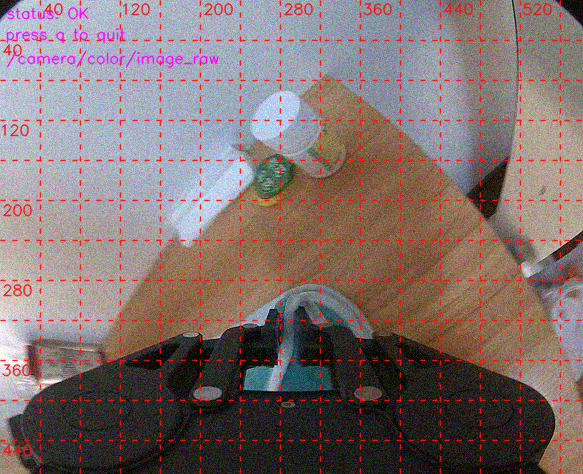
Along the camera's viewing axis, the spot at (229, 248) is 257 millimetres out.
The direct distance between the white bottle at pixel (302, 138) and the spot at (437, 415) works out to 157 millimetres.
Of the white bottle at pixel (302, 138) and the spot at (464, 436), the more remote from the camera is the white bottle at pixel (302, 138).
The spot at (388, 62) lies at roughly 233 millimetres from the camera.
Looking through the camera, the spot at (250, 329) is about 100 millimetres away.
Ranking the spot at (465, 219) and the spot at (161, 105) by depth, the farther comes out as the spot at (161, 105).
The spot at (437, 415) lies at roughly 45 millimetres from the camera.
